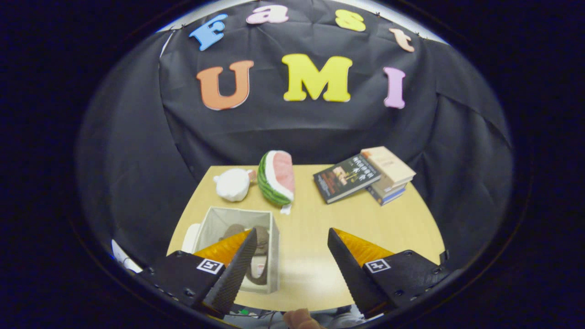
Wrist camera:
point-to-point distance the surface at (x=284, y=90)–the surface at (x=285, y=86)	1 inch
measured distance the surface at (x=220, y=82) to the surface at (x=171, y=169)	29 inches
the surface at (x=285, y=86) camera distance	25 inches
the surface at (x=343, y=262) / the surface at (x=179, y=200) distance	46 inches
